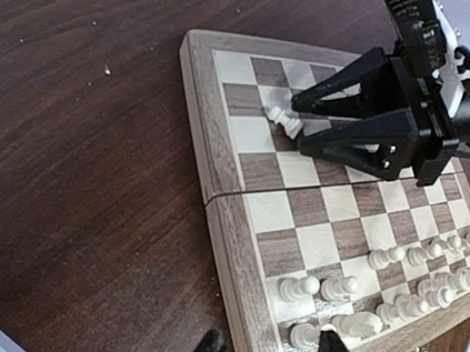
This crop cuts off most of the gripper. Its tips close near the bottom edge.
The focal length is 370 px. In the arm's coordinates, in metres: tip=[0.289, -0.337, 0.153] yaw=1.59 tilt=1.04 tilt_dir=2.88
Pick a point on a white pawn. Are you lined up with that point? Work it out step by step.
White pawn: at (295, 289)
Going straight down, the gripper lands at: (173, 349)
Error right in the image ≈ 0.063 m
Error up in the image ≈ 0.040 m
Image right, in the arm's axes = (cos(yaw), sin(yaw)) = (cos(1.59), sin(1.59)) = (-0.019, 1.000)
Image up, in the arm's axes = (-sin(yaw), cos(yaw)) = (-1.000, -0.019)
Move = error right * image right + error up * image up = 0.063 * (-0.019, 1.000) + 0.040 * (-1.000, -0.019) = (-0.041, 0.062) m
Goal = tip + move = (0.289, -0.337) + (-0.041, 0.062) = (0.248, -0.275) m
Length of the move = sqrt((-0.041)^2 + 0.062^2) = 0.074 m
Lined up (within 0.02 m)? 0.074 >= 0.02, so no
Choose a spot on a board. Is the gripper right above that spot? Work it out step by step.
Board: at (289, 214)
Going straight down, the gripper lands at: (173, 349)
Error right in the image ≈ 0.067 m
Error up in the image ≈ 0.094 m
Image right, in the arm's axes = (cos(yaw), sin(yaw)) = (cos(1.59), sin(1.59)) = (-0.019, 1.000)
Image up, in the arm's axes = (-sin(yaw), cos(yaw)) = (-1.000, -0.019)
Move = error right * image right + error up * image up = 0.067 * (-0.019, 1.000) + 0.094 * (-1.000, -0.019) = (-0.095, 0.065) m
Goal = tip + move = (0.289, -0.337) + (-0.095, 0.065) = (0.194, -0.272) m
Length of the move = sqrt((-0.095)^2 + 0.065^2) = 0.115 m
Lined up (within 0.02 m)? 0.115 >= 0.02, so no
